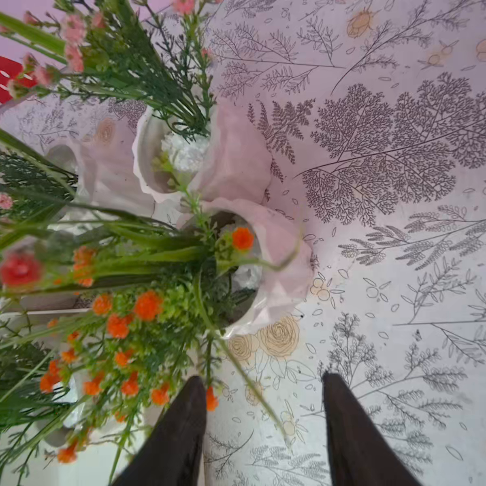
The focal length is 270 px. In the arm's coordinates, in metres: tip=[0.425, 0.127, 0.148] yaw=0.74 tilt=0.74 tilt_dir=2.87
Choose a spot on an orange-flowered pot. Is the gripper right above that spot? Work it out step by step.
Orange-flowered pot: at (273, 269)
Where the gripper would land: (338, 331)
Gap right in the image ≈ -0.020 m
Gap up in the image ≈ 0.042 m
Image right, in the arm's axes = (cos(yaw), sin(yaw)) = (cos(0.74), sin(0.74)) = (0.738, 0.674)
Image up, in the arm's axes = (-sin(yaw), cos(yaw)) = (-0.674, 0.738)
Move = gap right · image right + gap up · image up = -0.020 · (0.738, 0.674) + 0.042 · (-0.674, 0.738) = (-0.043, 0.018) m
New position = tip + move = (0.425, 0.127) + (-0.043, 0.018) = (0.382, 0.145) m
Distance to move = √((-0.043)² + 0.018²) = 0.047 m
Lined up (within 0.02 m)? 0.047 ≥ 0.02, so no
